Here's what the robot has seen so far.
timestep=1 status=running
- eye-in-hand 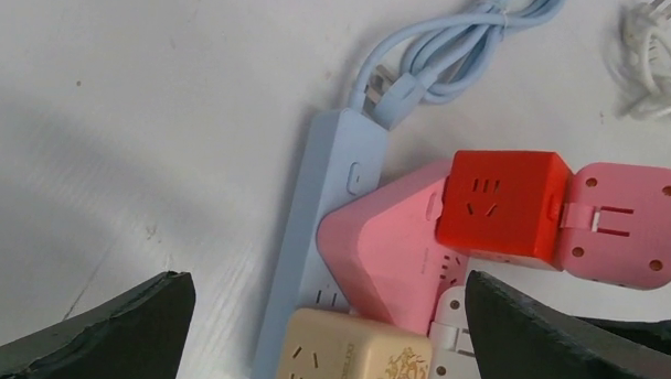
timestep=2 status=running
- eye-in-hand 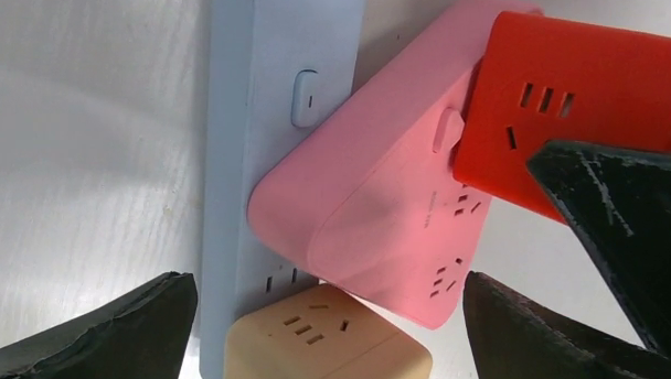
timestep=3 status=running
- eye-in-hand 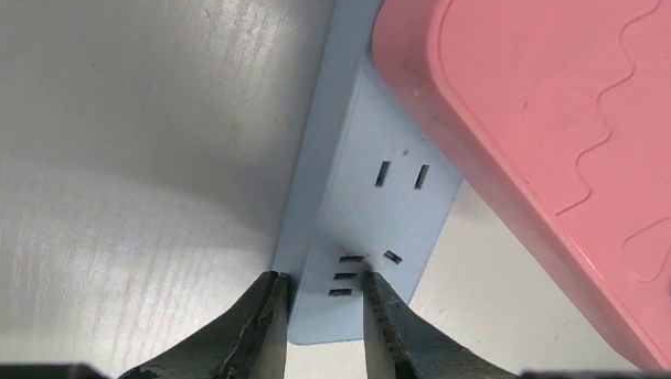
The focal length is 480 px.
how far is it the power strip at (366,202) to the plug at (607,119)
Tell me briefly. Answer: Close to 2.4 inches.
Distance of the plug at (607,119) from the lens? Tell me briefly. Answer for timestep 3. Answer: I'd estimate 4.1 inches.
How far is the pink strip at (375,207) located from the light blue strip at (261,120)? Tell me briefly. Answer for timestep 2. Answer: Around 1.8 inches.
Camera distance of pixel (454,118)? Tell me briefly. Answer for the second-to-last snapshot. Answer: Estimated at 6.5 inches.
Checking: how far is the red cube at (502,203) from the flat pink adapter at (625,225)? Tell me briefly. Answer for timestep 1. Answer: Just about 2.5 inches.
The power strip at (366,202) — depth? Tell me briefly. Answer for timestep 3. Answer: That's 5.3 inches.
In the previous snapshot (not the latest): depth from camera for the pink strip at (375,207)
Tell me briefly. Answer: Approximately 6.2 inches.
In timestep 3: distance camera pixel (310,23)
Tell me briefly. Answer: The depth is 5.2 inches.
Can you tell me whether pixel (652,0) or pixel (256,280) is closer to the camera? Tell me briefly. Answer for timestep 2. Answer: Pixel (256,280), it seems.
